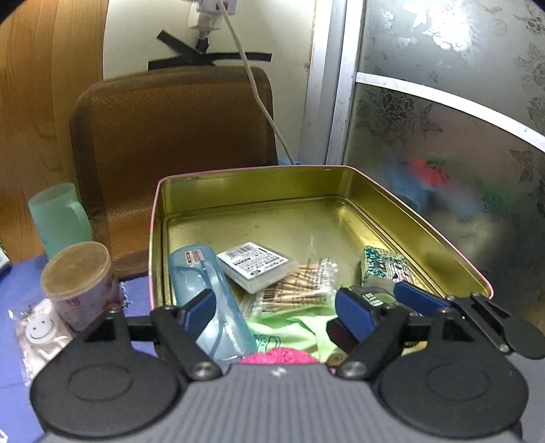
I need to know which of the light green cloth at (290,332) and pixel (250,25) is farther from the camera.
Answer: pixel (250,25)
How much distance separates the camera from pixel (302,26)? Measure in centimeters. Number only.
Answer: 40.0
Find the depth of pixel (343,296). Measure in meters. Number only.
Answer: 0.132
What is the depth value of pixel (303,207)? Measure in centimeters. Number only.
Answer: 40.6
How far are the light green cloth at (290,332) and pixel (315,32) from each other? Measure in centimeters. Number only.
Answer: 55.8
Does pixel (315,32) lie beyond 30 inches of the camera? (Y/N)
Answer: N
